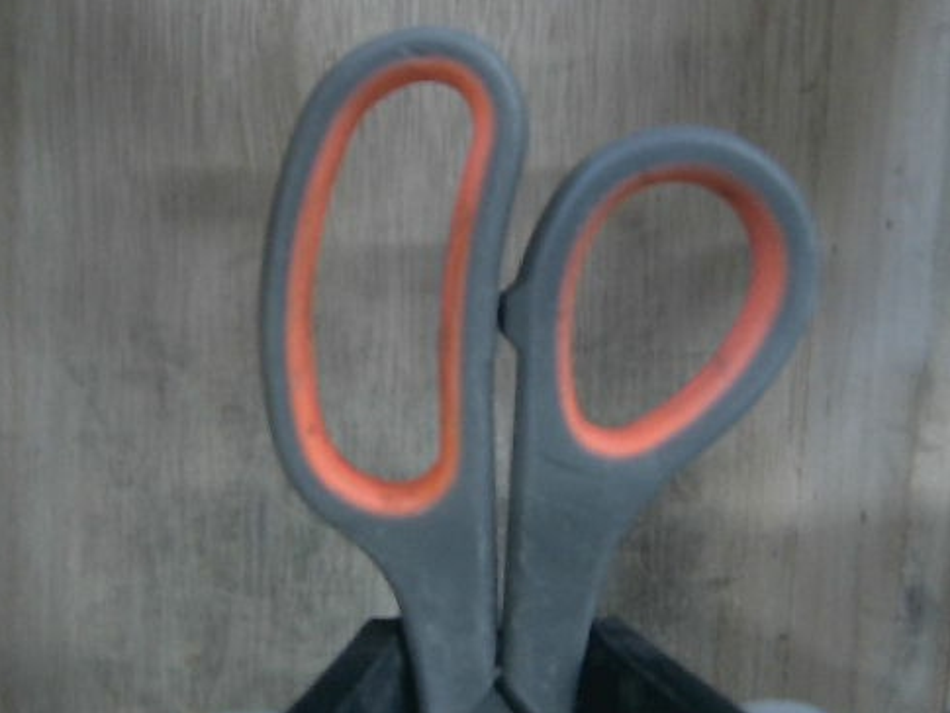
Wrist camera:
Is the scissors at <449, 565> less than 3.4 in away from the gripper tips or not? Yes.
